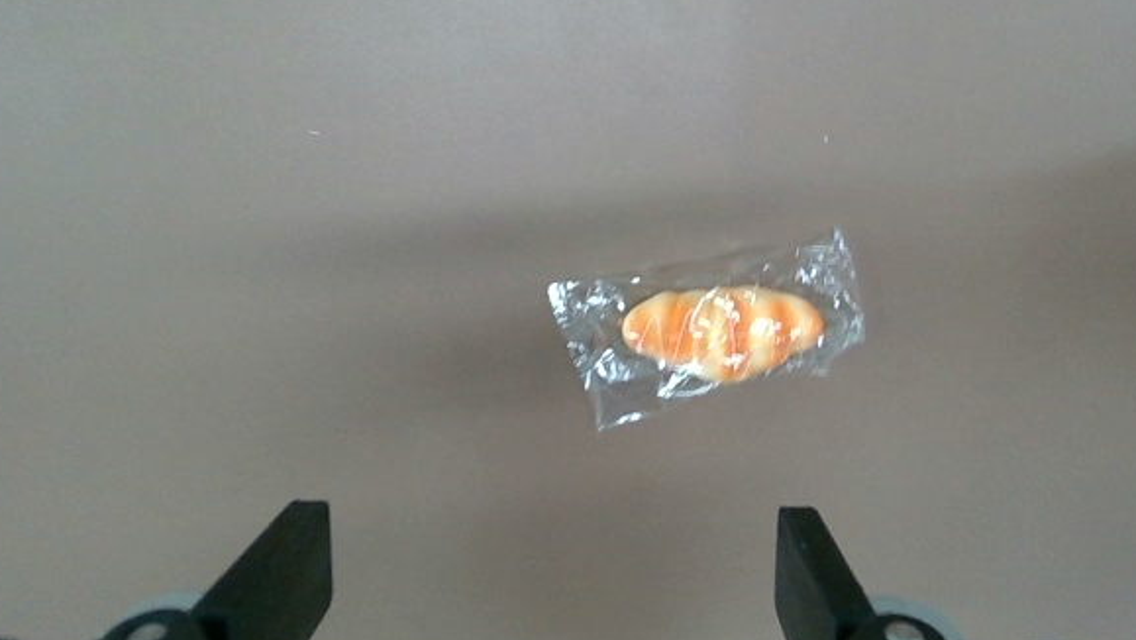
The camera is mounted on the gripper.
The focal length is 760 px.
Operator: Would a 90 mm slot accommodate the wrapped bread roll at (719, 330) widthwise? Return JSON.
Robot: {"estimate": true}
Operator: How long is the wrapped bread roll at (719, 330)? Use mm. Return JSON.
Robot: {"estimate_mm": 137}
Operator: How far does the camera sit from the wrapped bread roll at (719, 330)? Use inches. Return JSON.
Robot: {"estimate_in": 19.8}
